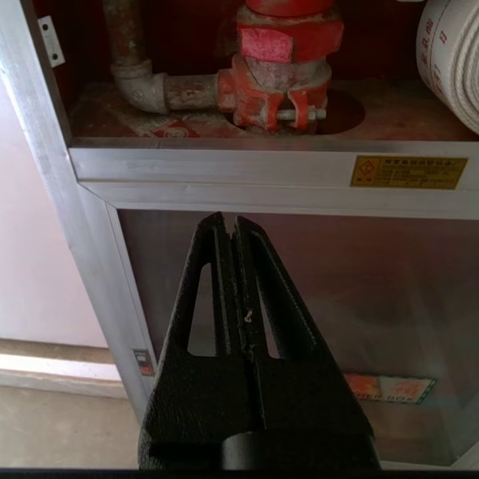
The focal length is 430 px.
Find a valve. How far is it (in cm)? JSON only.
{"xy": [283, 59], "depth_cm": 35.3}
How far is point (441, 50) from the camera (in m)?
0.344
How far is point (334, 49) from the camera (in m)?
0.357
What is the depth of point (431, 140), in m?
0.368
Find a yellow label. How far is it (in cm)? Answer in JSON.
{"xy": [407, 171], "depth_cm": 36.6}
